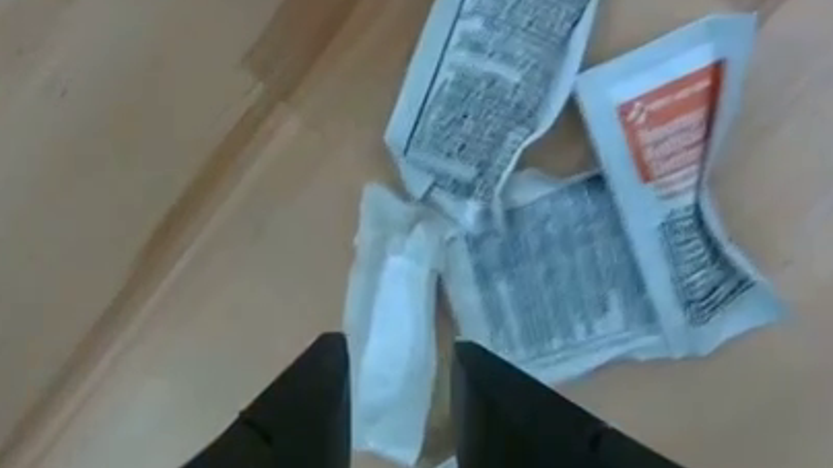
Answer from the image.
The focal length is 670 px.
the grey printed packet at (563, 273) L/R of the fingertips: right
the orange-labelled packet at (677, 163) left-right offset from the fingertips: 52 mm to the right
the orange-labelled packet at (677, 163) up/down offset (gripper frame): 29 mm up
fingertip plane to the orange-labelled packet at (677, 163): 26 mm
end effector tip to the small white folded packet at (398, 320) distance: 24 mm
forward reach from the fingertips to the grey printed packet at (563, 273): 24 mm
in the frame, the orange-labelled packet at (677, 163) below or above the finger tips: above
